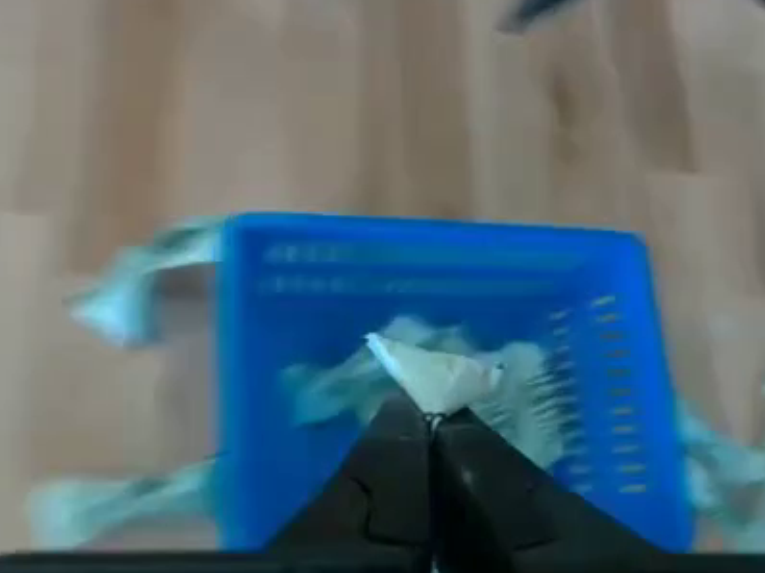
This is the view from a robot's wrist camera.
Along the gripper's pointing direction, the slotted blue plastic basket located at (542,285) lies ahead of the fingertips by 14.3 cm.
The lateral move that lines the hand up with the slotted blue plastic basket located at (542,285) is 5.7 cm to the right.
